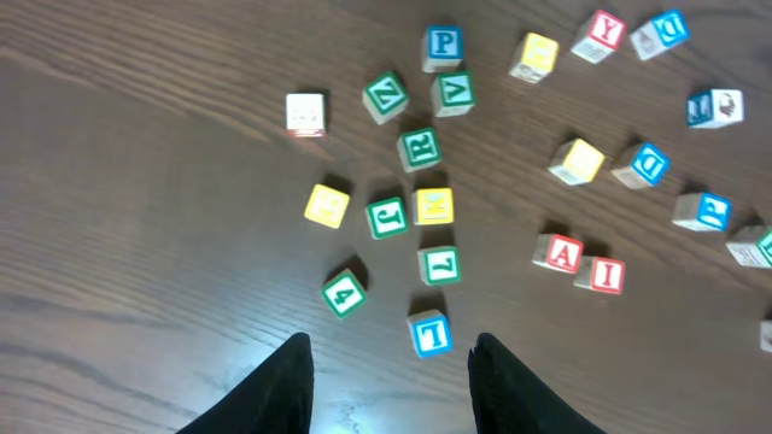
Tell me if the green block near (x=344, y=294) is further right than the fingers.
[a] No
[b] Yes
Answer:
a
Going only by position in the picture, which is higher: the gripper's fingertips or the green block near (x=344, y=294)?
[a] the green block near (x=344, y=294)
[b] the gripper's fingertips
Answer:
a
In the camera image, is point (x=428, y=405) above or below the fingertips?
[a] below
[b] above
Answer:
a
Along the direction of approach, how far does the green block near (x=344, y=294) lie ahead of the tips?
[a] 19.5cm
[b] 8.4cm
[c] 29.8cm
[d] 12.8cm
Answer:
a
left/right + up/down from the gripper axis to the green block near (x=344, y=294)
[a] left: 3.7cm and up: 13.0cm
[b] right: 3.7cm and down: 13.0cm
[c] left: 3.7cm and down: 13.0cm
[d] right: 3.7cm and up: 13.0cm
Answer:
c
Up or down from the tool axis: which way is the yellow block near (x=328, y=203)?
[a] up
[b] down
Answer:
b
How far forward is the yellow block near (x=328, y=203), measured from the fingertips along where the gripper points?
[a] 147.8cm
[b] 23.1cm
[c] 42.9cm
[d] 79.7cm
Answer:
b
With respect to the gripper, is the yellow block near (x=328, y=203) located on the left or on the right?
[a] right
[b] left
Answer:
b
